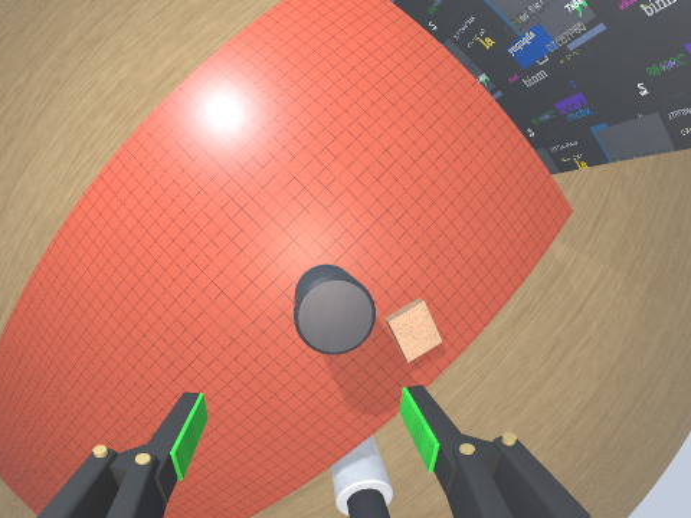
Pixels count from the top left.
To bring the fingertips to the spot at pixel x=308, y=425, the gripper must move 13 mm to the right, 210 mm down and 261 mm forward.
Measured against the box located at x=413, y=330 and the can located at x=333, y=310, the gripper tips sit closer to the can.
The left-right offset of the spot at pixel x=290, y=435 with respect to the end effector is 13 mm to the left.
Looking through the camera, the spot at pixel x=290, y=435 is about 408 mm away.
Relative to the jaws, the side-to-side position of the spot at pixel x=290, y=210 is 11 mm to the left.
